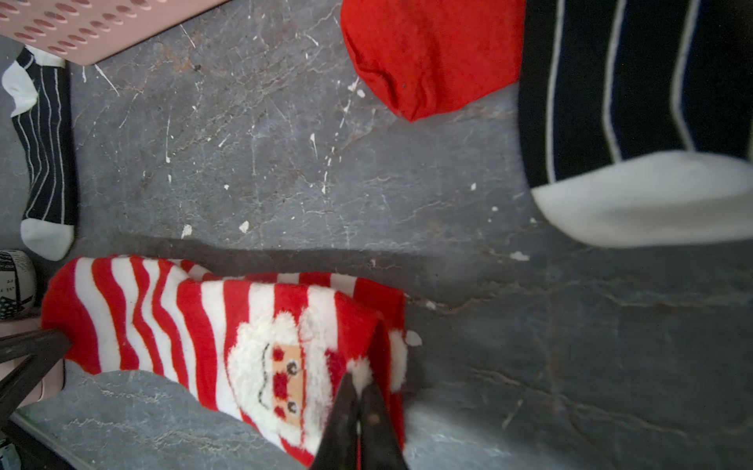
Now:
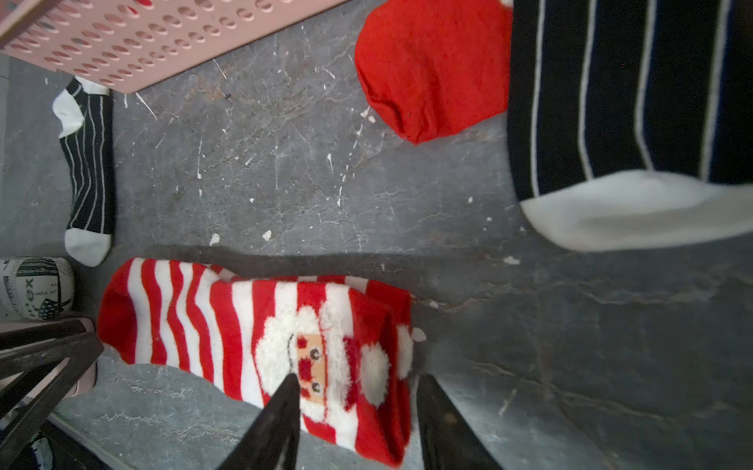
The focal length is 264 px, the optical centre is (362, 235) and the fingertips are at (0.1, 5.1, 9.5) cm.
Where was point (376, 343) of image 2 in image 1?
[363, 357]
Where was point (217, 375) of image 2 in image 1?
[191, 382]
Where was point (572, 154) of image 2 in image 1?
[595, 133]
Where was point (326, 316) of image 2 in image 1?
[307, 324]
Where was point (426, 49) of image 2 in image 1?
[424, 7]
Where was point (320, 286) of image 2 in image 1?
[301, 290]
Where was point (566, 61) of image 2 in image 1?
[592, 19]
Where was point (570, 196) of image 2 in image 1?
[592, 182]
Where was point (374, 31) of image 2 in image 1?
out of view
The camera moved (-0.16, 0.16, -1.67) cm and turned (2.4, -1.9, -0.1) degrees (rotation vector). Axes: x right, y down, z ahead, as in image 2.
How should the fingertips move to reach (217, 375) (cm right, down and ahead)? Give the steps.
In image 1: (191, 382)
Lens distortion: small
Corrected for the turn = (191, 382) rotated by (-2.4, 1.9, 0.1) degrees = (199, 393)
Shift in x = 199 - 217 = -18 px
Pixels from centre = 199 - 362 = -163 px
Depth = (focal length * move right - pixels from centre * move ahead) / shift = (264 * (-0.16) - (-163) * (-1.67)) / (-18) = (-42.24 - 272.21) / (-18) = -314.45 / (-18) = 17.5 cm
Right of the camera ~ -9.7 cm
Down from the camera ~ 8.6 cm
From the fingertips = (right, down, depth) - fingertips = (-9.7, 8.6, 17.5) - (0.1, 5.1, 9.5) = (-9.8, 3.5, 8.0) cm
If I closed now, would that point be between the fingertips? no
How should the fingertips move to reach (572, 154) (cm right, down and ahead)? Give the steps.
In image 1: (595, 133)
Lens distortion: small
Corrected for the turn = (595, 133) rotated by (-2.4, 1.9, 0.1) degrees = (607, 143)
Shift in x = 607 - 572 = 35 px
Pixels from centre = 607 - 362 = 245 px
Depth = (focal length * move right - pixels from centre * move ahead) / shift = (264 * (-0.16) - 245 * (-1.67)) / 35 = (-42.24 - (-409.15)) / 35 = 366.91 / 35 = 10.5 cm
Right of the camera ~ 8.4 cm
Down from the camera ~ -3.0 cm
From the fingertips = (right, down, depth) - fingertips = (8.4, -3.0, 10.5) - (0.1, 5.1, 9.5) = (8.3, -8.1, 1.0) cm
If I closed now, would that point be between the fingertips? no
